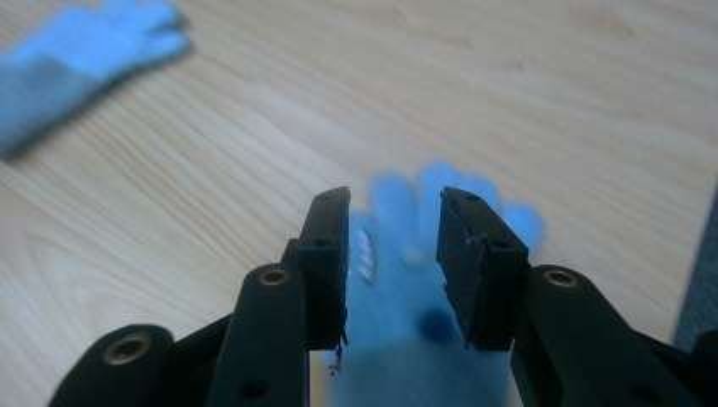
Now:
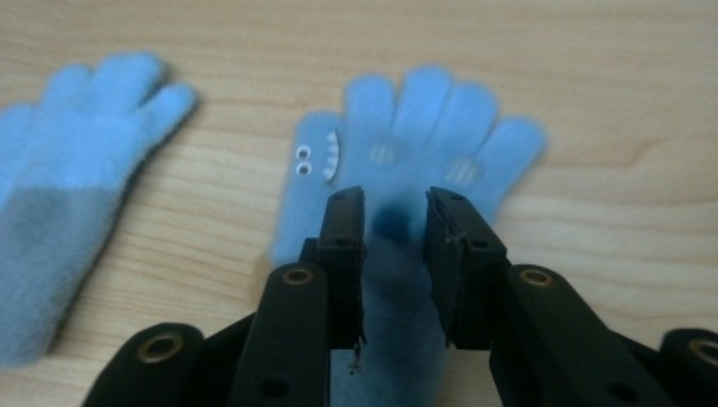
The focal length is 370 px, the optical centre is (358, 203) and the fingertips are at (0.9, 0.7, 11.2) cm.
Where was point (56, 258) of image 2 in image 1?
[41, 106]
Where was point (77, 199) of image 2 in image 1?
[72, 76]
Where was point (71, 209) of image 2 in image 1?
[66, 80]
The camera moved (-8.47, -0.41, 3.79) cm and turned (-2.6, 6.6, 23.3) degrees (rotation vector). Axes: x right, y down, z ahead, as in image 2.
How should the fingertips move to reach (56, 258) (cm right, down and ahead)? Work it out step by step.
Match in image 1: (41, 106)
Lens distortion: small
Without the rotation = (41, 106) rotated by (2.6, -6.6, -23.3) degrees = (-61, 236)
Disparity in x = -61 - 56 = -117 px
Pixels from centre = -61 - 358 = -419 px
Depth = (focal length * move right - pixels from centre * move ahead) / disparity = (370 * (-8.47) - (-419) * 3.79) / (-117) = (-3133.9 - (-1588.01)) / (-117) = -1545.89 / (-117) = 13.2 cm
Right of the camera = (x - centre x) * depth / focal length = (56 - 358) * 13.2 / 370 = -10.8 cm
Down from the camera = (y - centre y) * depth / focal length = (258 - 203) * 13.2 / 370 = 2.0 cm
Offset = (right, down, depth) - fingertips = (-10.8, 2.0, 13.2) - (0.9, 0.7, 11.2) = (-11.7, 1.3, 2.0) cm
Between the fingers? no
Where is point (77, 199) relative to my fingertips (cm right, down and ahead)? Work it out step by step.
Match in image 1: (72, 76)
Lens distortion: small
Without the rotation = (72, 76) rotated by (2.6, -6.6, -23.3) degrees = (-41, 191)
Disparity in x = -41 - 77 = -118 px
Pixels from centre = -41 - 358 = -399 px
Depth = (focal length * move right - pixels from centre * move ahead) / disparity = (370 * (-8.47) - (-399) * 3.79) / (-118) = (-3133.9 - (-1512.21)) / (-118) = -1621.69 / (-118) = 13.7 cm
Right of the camera: about -10.6 cm
Down from the camera: about -0.1 cm
Offset = (right, down, depth) - fingertips = (-10.6, -0.1, 13.7) - (0.9, 0.7, 11.2) = (-11.5, -0.8, 2.5) cm
Between the fingers? no
